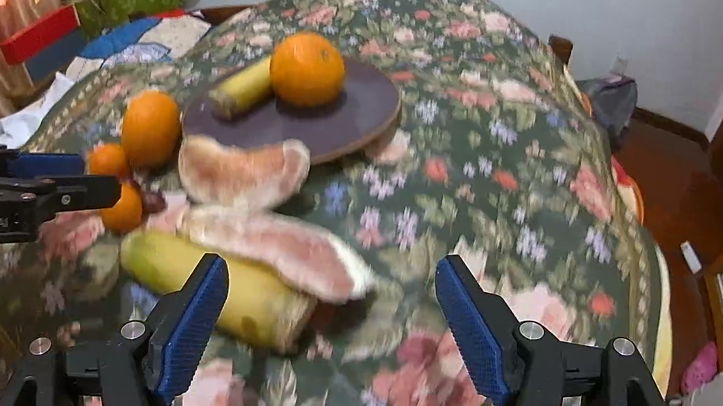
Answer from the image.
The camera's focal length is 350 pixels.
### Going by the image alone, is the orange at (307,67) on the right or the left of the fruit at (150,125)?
right

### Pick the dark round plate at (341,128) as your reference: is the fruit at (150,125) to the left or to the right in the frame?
left

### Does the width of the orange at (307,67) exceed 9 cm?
no

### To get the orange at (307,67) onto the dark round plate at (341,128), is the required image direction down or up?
down

